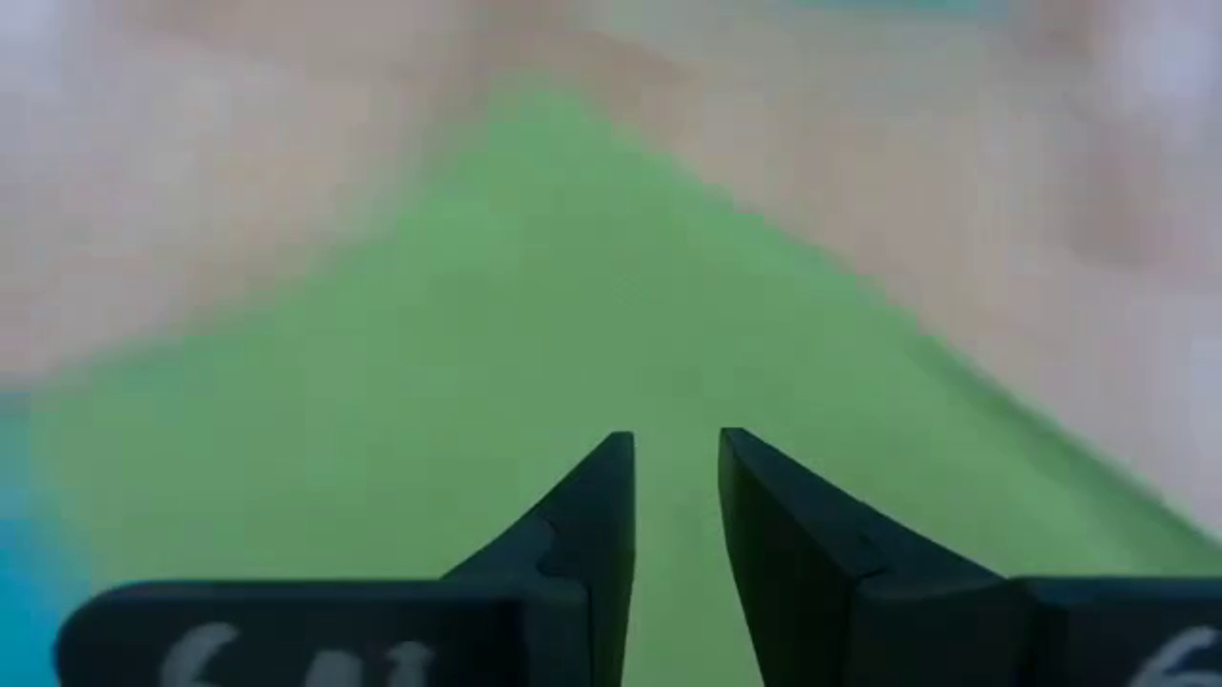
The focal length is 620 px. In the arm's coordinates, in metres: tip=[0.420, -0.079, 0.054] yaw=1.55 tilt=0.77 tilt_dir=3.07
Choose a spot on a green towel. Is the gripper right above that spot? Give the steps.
Green towel: at (325, 441)
Spot straight below the gripper: (644, 513)
Offset right in the picture ≈ -0.086 m
Offset up in the picture ≈ 0.017 m
Picture right, in the arm's axes = (cos(yaw), sin(yaw)) = (cos(1.55), sin(1.55)) = (0.021, 1.000)
Picture up, in the arm's axes = (-sin(yaw), cos(yaw)) = (-1.000, 0.021)
Move = offset right · picture right + offset up · picture up = -0.086 · (0.021, 1.000) + 0.017 · (-1.000, 0.021) = (-0.019, -0.086) m
Goal = tip + move = (0.420, -0.079) + (-0.019, -0.086) = (0.401, -0.165) m
Length of the move = √((-0.019)² + (-0.086)²) = 0.088 m
Lined up (within 0.02 m)? 0.088 ≥ 0.02, so no
